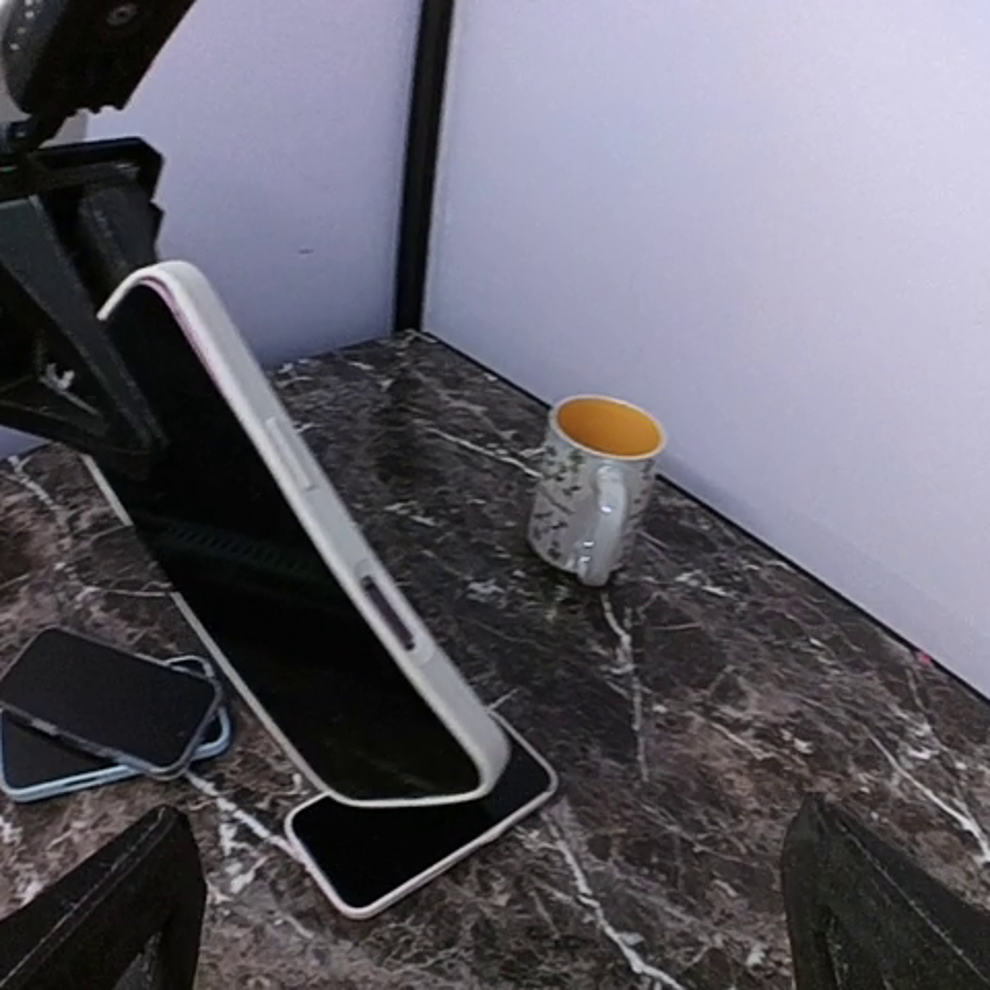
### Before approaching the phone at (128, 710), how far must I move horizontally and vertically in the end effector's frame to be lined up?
22.0 cm to the left, 19.0 cm down.

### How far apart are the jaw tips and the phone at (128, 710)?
About 36.4 cm.

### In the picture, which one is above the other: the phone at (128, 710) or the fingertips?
The phone at (128, 710).

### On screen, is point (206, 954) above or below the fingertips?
Below.

